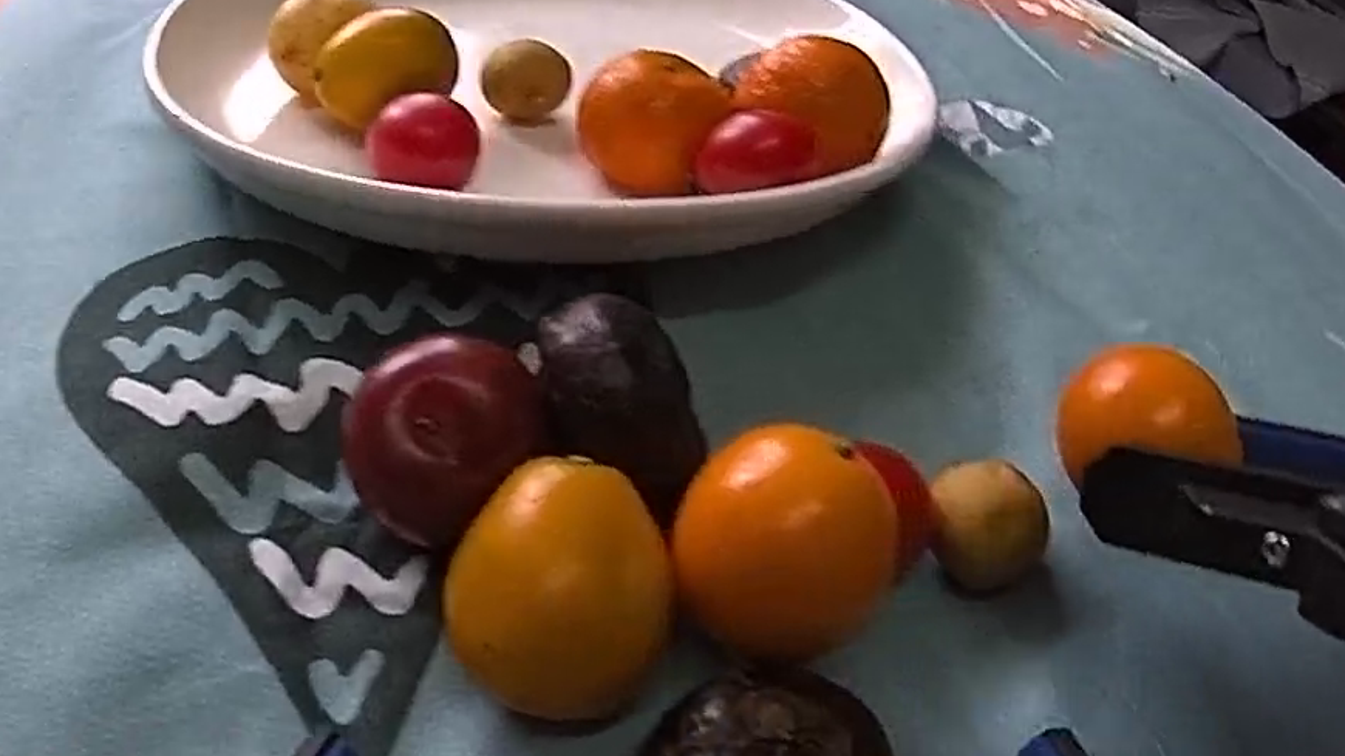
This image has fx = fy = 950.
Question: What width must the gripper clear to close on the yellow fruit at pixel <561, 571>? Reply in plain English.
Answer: To grasp the yellow fruit at pixel <561, 571>, the gripper must open about 1.4 inches.

